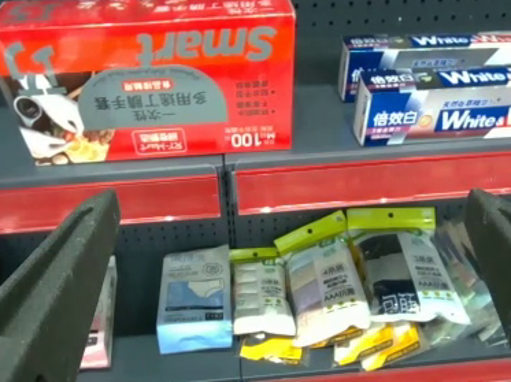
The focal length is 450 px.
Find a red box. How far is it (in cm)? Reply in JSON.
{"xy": [148, 77], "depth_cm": 35.5}
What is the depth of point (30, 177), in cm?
39.3
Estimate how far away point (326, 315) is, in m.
0.718
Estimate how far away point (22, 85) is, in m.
0.350
